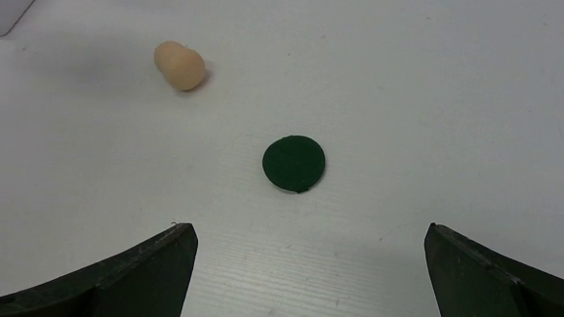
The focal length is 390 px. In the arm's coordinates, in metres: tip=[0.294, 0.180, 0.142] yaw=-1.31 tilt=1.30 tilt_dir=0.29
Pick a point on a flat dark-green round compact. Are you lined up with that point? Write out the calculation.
Flat dark-green round compact: pixel (294, 163)
Where the gripper would land, going straight down: (331, 292)
Gap right in the image ≈ -0.027 m
Gap up in the image ≈ 0.103 m
Image right, in the arm's axes = (cos(yaw), sin(yaw)) = (cos(-1.31), sin(-1.31)) = (0.258, -0.966)
Image up, in the arm's axes = (-sin(yaw), cos(yaw)) = (0.966, 0.258)
Move = gap right × image right + gap up × image up = -0.027 × (0.258, -0.966) + 0.103 × (0.966, 0.258) = (0.093, 0.053) m
Target = tip + move = (0.294, 0.180) + (0.093, 0.053) = (0.387, 0.233) m
Distance to move = √(0.093² + 0.053²) = 0.107 m
Lined up (within 0.02 m)? 0.107 ≥ 0.02, so no
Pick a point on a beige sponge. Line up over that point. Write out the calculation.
Beige sponge: pixel (181, 66)
Where the gripper would land, going straight down: (331, 292)
Gap right in the image ≈ -0.128 m
Gap up in the image ≈ 0.194 m
Image right, in the arm's axes = (cos(yaw), sin(yaw)) = (cos(-1.31), sin(-1.31)) = (0.258, -0.966)
Image up, in the arm's axes = (-sin(yaw), cos(yaw)) = (0.966, 0.258)
Move = gap right × image right + gap up × image up = -0.128 × (0.258, -0.966) + 0.194 × (0.966, 0.258) = (0.154, 0.174) m
Target = tip + move = (0.294, 0.180) + (0.154, 0.174) = (0.448, 0.354) m
Distance to move = √(0.154² + 0.174²) = 0.232 m
Lined up before the move (within 0.02 m)? 0.232 ≥ 0.02, so no
